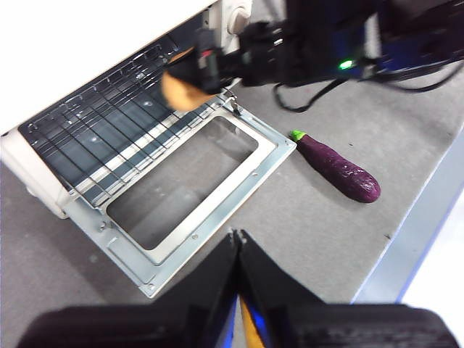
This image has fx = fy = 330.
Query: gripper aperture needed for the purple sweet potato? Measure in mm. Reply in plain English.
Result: Around 43 mm across.
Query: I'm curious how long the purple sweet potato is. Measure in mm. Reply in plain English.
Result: Around 147 mm long.
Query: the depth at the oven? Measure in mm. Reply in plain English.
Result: About 453 mm from the camera.
